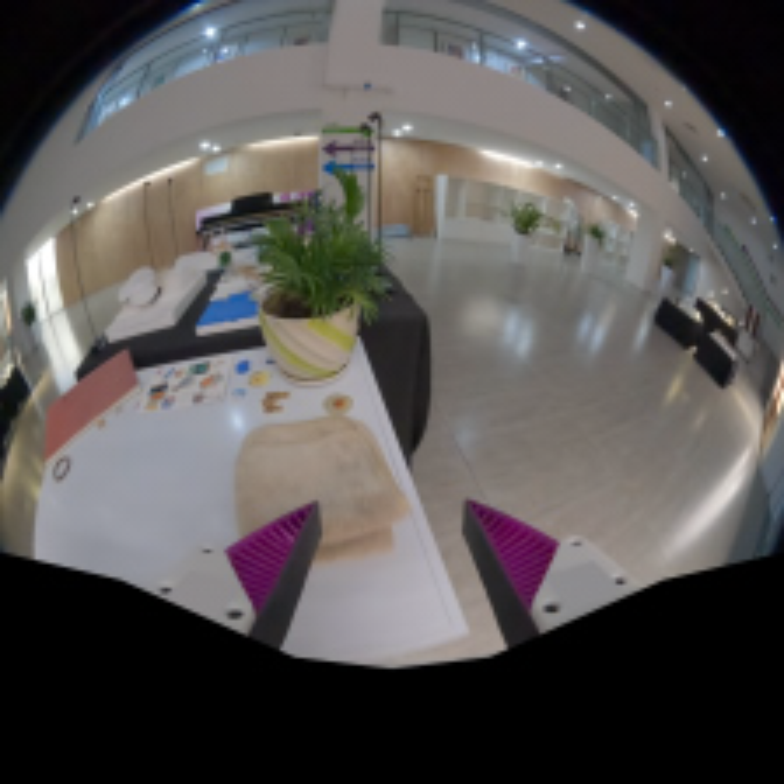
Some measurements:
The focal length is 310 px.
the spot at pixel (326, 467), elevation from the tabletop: 4.5 cm
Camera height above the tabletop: 35.2 cm
